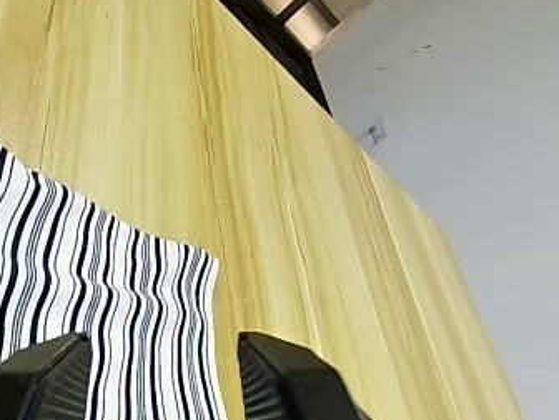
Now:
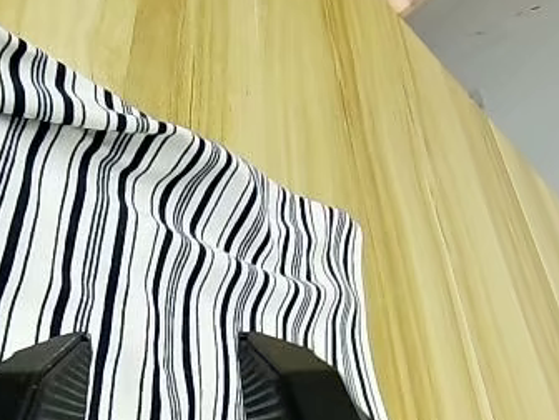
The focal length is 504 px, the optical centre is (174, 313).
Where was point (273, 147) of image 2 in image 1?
[128, 178]
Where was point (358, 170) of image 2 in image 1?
[216, 197]
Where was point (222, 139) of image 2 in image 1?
[73, 173]
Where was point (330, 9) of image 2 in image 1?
[199, 53]
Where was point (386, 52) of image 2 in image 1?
[257, 91]
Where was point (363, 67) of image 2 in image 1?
[230, 105]
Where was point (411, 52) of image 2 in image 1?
[284, 90]
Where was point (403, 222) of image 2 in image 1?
[259, 241]
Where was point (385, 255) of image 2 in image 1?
[236, 270]
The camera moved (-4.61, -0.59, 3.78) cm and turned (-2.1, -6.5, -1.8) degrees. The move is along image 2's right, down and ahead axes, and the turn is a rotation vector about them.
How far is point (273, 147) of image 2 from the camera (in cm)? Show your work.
Same point in image 1: (128, 178)
Lens distortion: small
Corrected for the turn = (128, 178) rotated by (2.1, 6.5, 1.8) degrees = (190, 158)
Disparity in x = 190 − 273 = -83 px
Pixels from centre = 190 − 174 = 16 px
Depth = (focal length × move right − pixels from centre × move ahead) / disparity = (504 × (-4.61) − 16 × 3.78) / (-83) = (-2323.44 − 60.48) / (-83) = -2383.92 / (-83) = 28.7 cm
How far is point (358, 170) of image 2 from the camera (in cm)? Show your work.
Same point in image 1: (216, 197)
Lens distortion: small
Corrected for the turn = (216, 197) rotated by (2.1, 6.5, 1.8) degrees = (279, 178)
Disparity in x = 279 − 358 = -79 px
Pixels from centre = 279 − 174 = 105 px
Depth = (focal length × move right − pixels from centre × move ahead) / disparity = (504 × (-4.61) − 105 × 3.78) / (-79) = (-2323.44 − 396.9) / (-79) = -2720.34 / (-79) = 34.4 cm
